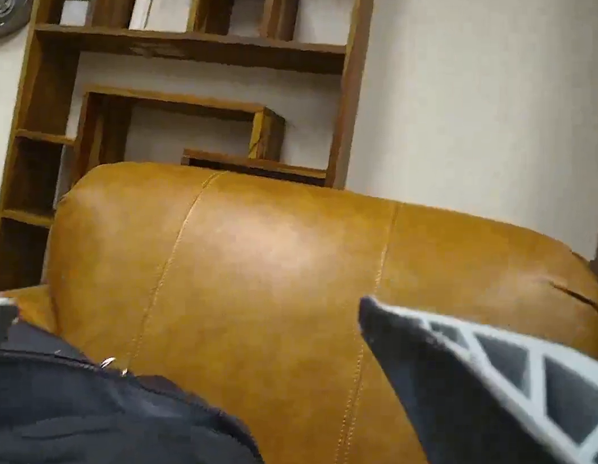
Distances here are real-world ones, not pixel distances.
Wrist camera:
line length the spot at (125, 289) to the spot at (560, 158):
139.4cm
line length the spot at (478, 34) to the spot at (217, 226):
127.5cm
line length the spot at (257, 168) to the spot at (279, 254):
81.6cm
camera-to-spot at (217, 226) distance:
79.4cm
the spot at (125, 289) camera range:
76.2cm
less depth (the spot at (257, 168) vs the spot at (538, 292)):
the spot at (538, 292)
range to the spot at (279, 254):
76.0cm
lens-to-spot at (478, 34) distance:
170.4cm
